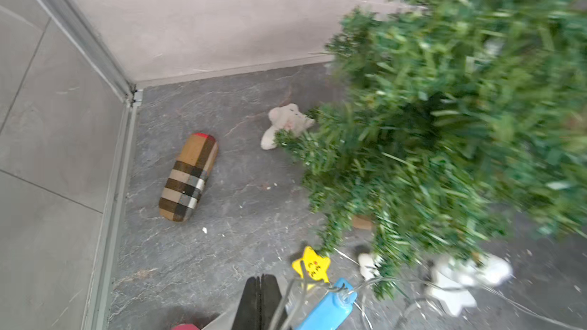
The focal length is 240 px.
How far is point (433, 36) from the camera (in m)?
0.135
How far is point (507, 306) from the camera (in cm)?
33.7
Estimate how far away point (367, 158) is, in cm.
21.5
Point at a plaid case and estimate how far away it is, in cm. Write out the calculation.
Location: (194, 162)
Opposite edges: (170, 220), (206, 134)
Size in pixels = sqrt((206 - 170)^2 + (220 - 134)^2) = 93 px
Actual size ≈ 15.6 cm
Distance = focal length * actual size / size in pixels = 240 * 15.6 / 93 = 40.3 cm
